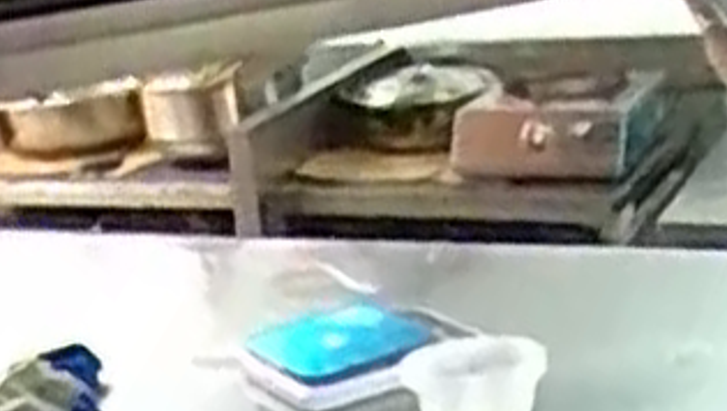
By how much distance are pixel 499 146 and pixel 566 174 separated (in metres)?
0.14

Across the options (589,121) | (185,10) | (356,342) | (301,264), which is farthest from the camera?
(589,121)

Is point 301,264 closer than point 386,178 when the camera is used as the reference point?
Yes

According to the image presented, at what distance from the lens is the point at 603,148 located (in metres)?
2.64

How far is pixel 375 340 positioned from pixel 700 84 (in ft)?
5.11

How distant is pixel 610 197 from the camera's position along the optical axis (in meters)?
2.65

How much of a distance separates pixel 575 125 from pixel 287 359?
131.7 cm

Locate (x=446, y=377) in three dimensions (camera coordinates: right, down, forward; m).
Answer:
(0.069, 0.143, 1.345)

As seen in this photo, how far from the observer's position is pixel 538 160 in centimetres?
270.4

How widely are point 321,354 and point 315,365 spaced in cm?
1.7

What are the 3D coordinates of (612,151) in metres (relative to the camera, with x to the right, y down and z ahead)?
(0.405, -0.088, 2.616)

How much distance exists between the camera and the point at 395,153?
9.632ft

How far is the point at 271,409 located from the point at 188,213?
61.05 inches

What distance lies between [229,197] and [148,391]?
1.40 meters

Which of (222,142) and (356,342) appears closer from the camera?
(356,342)

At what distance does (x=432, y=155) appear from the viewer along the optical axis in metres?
2.86

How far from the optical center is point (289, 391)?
143.2cm

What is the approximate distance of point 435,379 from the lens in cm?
135.3

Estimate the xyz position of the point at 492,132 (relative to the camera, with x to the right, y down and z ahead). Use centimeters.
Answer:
(22.7, -12.8, 282.2)

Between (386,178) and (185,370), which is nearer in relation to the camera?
(185,370)

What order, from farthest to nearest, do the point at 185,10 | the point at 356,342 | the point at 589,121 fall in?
the point at 589,121 > the point at 356,342 > the point at 185,10

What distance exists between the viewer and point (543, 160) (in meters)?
2.71

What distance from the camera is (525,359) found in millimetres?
1341
